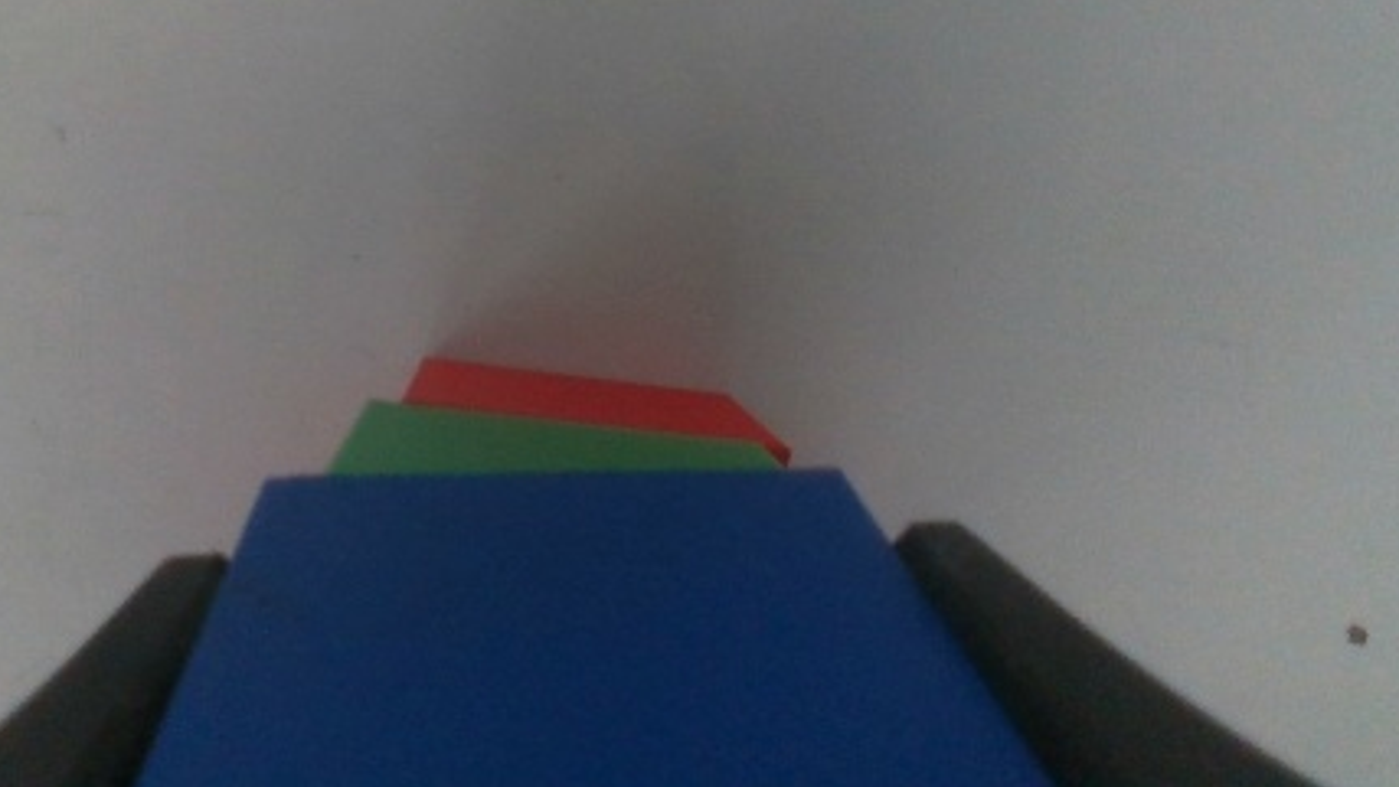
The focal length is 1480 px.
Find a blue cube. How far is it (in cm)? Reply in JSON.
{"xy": [573, 671], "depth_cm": 10.4}
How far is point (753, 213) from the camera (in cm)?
23.4
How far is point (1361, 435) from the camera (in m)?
0.236
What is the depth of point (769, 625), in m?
0.110
